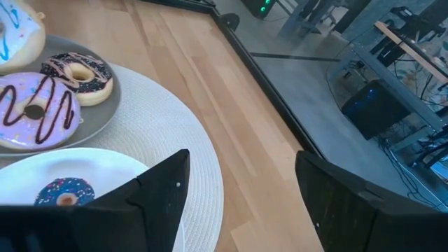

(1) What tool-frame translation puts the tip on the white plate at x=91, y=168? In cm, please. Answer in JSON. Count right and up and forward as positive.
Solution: {"right_cm": -15.7, "up_cm": -7.9, "forward_cm": 12.3}
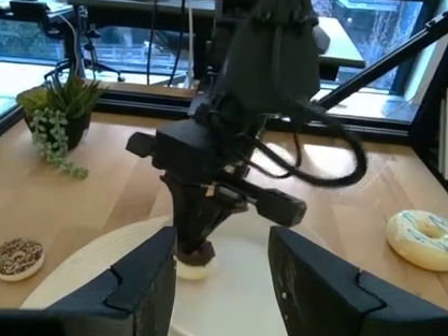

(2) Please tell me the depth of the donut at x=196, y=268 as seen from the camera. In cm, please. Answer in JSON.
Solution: {"value_cm": 34.6}
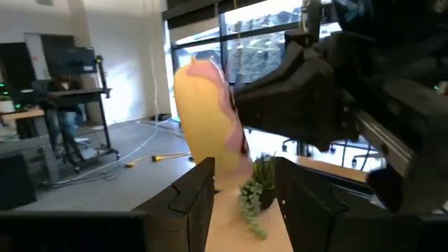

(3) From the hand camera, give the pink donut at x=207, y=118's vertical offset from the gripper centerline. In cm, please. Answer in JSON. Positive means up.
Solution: {"up_cm": 2.0}
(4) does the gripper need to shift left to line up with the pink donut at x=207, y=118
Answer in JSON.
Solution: {"value": true}
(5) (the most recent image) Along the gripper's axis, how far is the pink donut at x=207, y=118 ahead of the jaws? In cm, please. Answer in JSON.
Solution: {"value_cm": 1.6}
